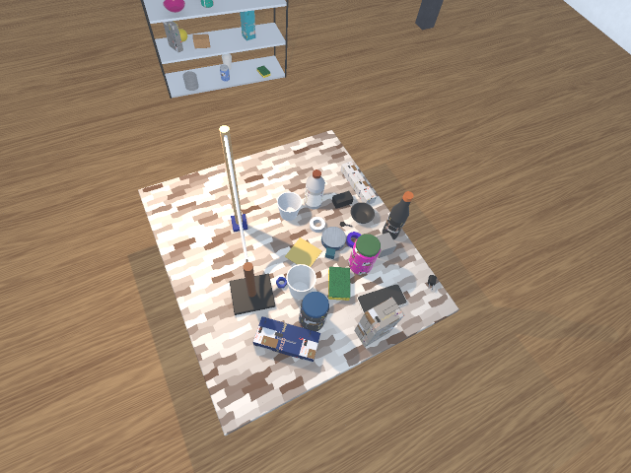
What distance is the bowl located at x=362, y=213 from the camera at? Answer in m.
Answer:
1.41 m.
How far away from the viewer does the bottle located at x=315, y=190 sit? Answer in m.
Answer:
1.31 m.
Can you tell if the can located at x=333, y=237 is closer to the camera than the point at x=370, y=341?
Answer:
No.
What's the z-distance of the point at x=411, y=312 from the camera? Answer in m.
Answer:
1.23 m.
